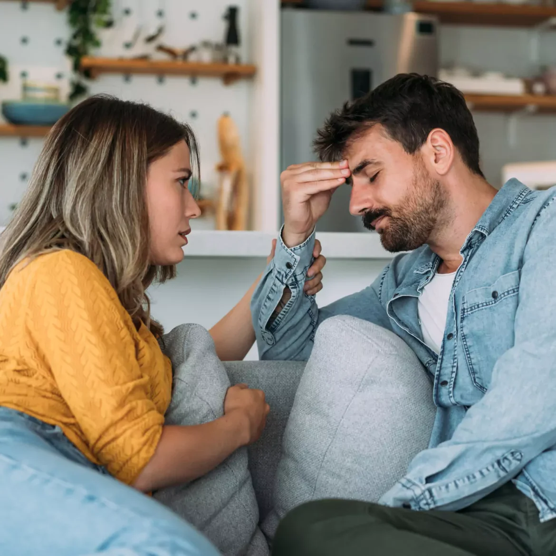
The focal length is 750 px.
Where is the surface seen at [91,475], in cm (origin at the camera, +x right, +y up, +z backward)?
(-21, -22, -82)

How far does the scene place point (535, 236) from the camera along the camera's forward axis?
50.4 inches

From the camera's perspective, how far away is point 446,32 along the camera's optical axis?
4230mm

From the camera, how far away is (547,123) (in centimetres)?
440

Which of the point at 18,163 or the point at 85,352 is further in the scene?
the point at 18,163

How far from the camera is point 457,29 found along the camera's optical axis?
4.25 metres

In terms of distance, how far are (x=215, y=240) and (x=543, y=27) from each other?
315cm

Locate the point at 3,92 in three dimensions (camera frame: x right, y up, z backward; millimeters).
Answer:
(-1388, 936, -3779)

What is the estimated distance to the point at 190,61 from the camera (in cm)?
374

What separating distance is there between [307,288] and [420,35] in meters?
2.30

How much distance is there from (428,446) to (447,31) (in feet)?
11.5

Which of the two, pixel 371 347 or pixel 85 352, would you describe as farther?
pixel 371 347

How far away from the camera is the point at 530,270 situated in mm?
1230

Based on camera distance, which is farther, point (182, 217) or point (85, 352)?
point (182, 217)

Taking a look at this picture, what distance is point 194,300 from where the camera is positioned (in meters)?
2.08

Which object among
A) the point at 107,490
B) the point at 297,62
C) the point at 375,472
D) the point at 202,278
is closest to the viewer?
the point at 107,490

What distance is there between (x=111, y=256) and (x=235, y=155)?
2476 mm

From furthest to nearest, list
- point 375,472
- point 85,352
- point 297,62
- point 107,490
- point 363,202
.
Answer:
point 297,62 → point 363,202 → point 375,472 → point 85,352 → point 107,490

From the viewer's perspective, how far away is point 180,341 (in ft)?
4.34

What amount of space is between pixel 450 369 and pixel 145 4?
3.12 metres

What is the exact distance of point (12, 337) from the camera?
41.1 inches

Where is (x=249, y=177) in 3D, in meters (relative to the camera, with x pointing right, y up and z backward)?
(-0.15, 0.52, -3.86)

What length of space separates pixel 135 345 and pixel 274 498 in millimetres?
380
